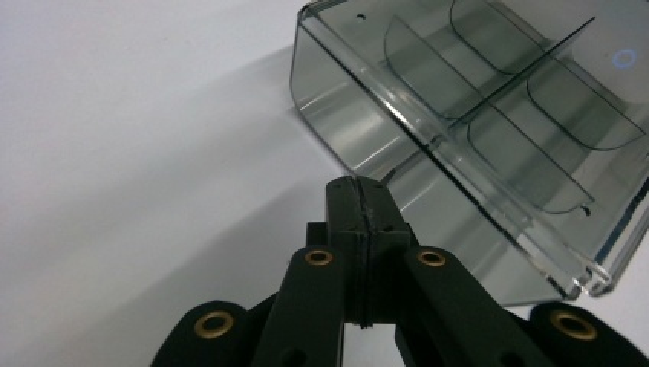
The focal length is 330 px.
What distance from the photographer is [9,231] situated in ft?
0.369

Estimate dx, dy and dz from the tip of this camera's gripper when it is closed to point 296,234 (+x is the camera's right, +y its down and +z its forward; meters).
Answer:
(-0.021, 0.013, 0.018)

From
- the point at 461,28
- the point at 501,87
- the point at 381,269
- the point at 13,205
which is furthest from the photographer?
the point at 461,28

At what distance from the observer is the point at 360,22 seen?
192 mm

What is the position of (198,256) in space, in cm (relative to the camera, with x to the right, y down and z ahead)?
(-4.6, 2.7, 12.1)

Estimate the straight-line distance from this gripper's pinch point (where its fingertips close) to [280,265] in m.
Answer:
0.037

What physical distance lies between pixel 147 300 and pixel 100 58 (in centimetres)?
11.0

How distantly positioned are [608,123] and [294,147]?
7.50 inches

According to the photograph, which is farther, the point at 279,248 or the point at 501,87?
the point at 501,87

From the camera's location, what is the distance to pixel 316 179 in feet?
0.473

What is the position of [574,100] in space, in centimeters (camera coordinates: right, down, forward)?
(15.1, -5.1, 19.9)

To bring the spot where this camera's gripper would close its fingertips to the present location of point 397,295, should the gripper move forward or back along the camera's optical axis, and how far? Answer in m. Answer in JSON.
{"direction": "back", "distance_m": 0.037}

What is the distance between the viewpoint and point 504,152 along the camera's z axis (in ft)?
0.561

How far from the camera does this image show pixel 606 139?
0.191 metres

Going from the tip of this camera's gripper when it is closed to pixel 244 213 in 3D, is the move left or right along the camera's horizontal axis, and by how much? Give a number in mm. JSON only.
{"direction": "left", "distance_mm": 41}

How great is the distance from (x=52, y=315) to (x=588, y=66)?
0.308 meters

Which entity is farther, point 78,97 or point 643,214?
point 643,214

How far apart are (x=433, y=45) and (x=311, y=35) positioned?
0.363 feet

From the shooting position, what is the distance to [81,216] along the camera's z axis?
0.390 feet

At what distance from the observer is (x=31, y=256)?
111 millimetres

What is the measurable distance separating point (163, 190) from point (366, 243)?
0.090 m

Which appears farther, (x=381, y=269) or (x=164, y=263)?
(x=164, y=263)

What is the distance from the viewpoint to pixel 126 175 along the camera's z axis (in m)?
0.128

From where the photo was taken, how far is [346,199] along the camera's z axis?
0.303 ft

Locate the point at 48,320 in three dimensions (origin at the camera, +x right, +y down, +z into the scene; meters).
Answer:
(-0.087, 0.043, 0.104)

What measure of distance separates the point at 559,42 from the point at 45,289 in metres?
0.289

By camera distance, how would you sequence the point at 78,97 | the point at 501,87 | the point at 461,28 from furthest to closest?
the point at 461,28 → the point at 501,87 → the point at 78,97
